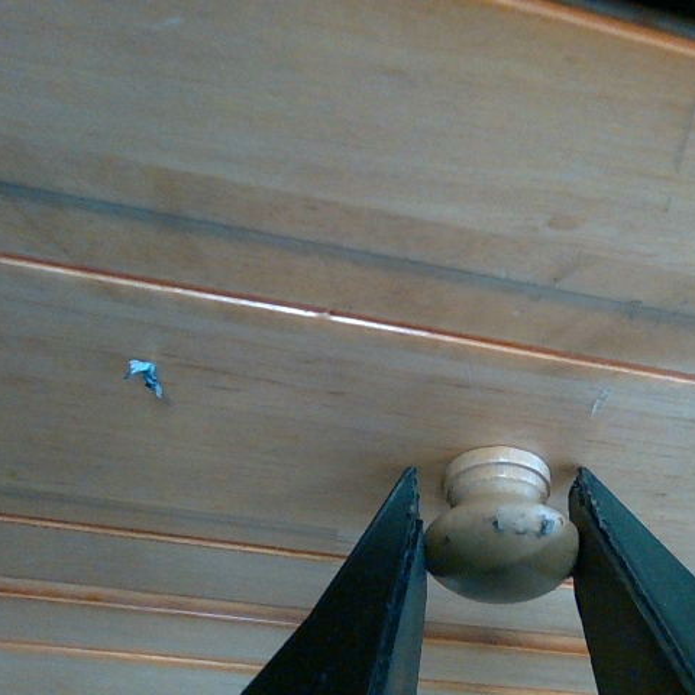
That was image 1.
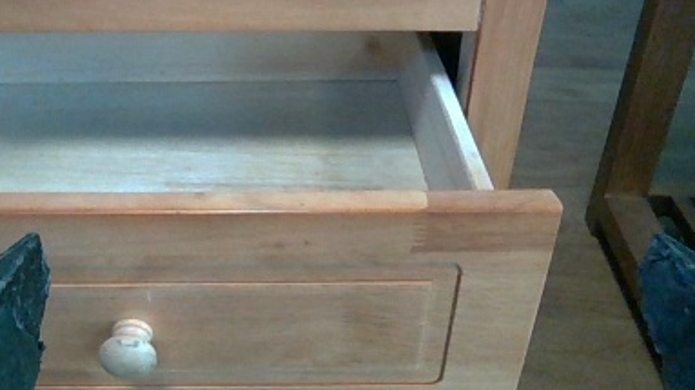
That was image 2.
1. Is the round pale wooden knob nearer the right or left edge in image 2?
left
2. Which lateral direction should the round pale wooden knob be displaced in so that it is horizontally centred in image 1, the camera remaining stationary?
left
